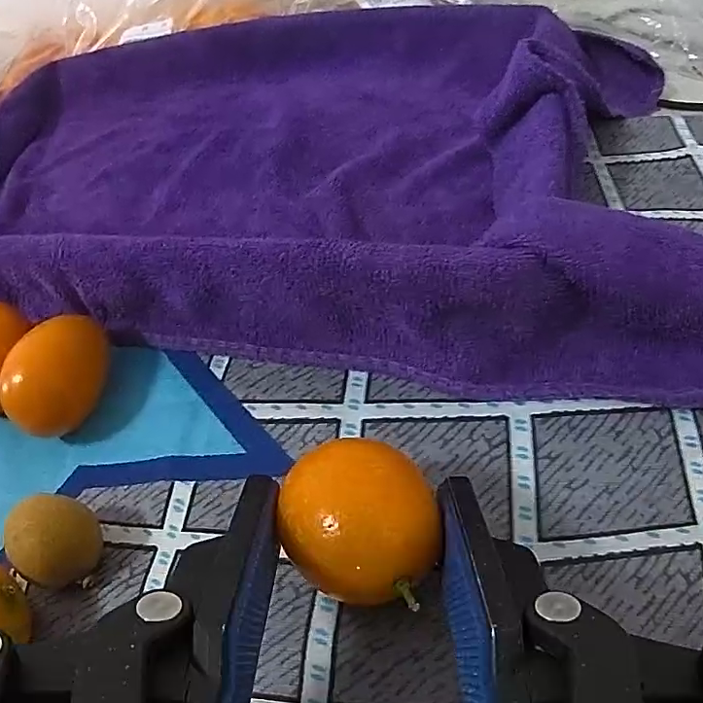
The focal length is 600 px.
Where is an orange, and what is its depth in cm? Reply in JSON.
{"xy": [359, 523], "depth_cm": 10.1}
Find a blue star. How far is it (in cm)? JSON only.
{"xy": [164, 423], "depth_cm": 16.3}
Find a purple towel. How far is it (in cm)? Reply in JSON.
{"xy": [348, 190], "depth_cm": 21.2}
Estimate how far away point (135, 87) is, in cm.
33.2
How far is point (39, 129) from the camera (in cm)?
32.6
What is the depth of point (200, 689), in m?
0.065
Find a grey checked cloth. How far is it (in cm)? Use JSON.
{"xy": [678, 523], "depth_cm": 11.5}
